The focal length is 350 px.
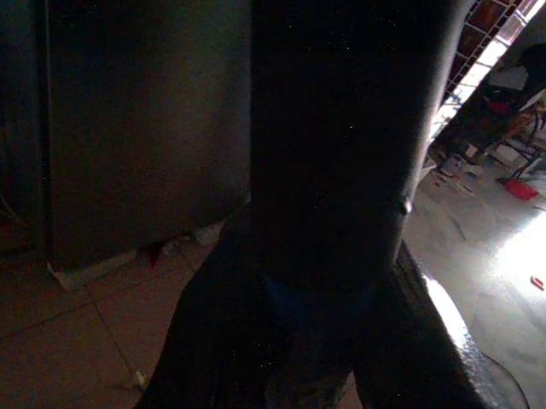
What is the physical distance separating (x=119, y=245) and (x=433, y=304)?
94.2cm

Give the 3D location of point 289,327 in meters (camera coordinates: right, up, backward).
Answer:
(0.003, -0.024, -0.066)

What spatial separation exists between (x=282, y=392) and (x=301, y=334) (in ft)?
0.060

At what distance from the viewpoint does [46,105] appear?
56.1cm

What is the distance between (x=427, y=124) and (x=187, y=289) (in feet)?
0.191

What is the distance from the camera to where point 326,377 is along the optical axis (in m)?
0.075

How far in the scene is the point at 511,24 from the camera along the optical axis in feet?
2.230

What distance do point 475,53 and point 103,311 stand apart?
1021 millimetres

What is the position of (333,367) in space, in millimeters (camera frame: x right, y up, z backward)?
(13, -36, -74)

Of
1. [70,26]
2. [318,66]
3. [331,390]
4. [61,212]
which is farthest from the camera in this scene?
[61,212]

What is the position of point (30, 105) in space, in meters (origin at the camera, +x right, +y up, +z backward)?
(-0.406, 0.159, -0.584)

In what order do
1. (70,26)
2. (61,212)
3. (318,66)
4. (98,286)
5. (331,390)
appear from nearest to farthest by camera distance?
(318,66)
(331,390)
(70,26)
(61,212)
(98,286)

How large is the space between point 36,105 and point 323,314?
66.5 centimetres

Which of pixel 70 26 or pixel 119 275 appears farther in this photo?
pixel 119 275

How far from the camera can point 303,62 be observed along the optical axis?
0.198 feet

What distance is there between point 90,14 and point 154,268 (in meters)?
0.698

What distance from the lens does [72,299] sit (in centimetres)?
87.1

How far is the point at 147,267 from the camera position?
101.1cm

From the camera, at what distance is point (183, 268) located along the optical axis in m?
1.057

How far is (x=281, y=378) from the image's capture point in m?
0.072

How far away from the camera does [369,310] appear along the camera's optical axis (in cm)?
6.6

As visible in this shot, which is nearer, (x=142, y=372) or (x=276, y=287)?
(x=276, y=287)

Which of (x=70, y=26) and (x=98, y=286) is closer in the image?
(x=70, y=26)
